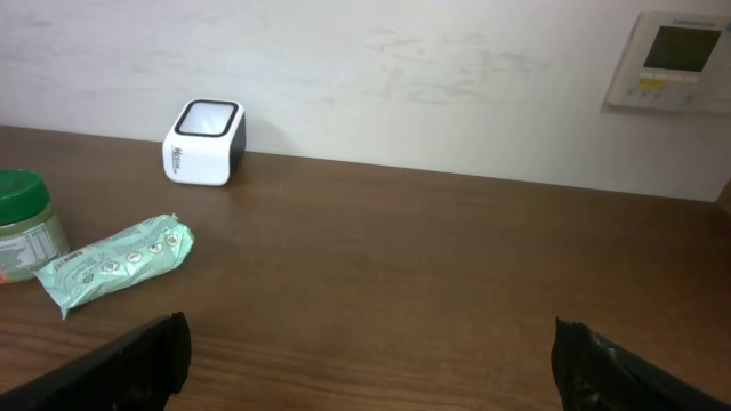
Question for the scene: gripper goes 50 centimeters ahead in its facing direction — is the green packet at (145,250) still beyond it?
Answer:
No.
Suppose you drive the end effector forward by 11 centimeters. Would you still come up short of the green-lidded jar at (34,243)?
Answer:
Yes.
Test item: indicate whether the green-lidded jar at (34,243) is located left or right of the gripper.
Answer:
Left, judging by the image.
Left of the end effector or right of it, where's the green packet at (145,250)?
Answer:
Left, I think.
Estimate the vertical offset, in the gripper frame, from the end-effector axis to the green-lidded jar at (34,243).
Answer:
The gripper should go 9.4 centimeters down.
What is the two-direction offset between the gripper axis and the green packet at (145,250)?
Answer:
It's 19.7 centimeters left and 10.5 centimeters down.
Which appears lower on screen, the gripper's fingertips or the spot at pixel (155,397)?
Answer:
The spot at pixel (155,397) is lower in the photo.
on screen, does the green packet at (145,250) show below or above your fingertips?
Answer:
In the 2D image, the green packet at (145,250) is above the fingertips.
